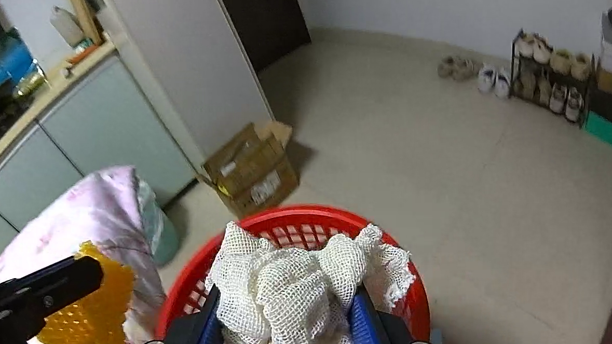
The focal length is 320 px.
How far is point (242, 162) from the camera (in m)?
1.05
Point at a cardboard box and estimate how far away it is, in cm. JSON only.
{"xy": [252, 174], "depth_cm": 107.3}
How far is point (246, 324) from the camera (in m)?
0.09
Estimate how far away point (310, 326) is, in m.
0.10
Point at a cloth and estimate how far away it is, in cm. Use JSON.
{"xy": [284, 301], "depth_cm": 9.4}
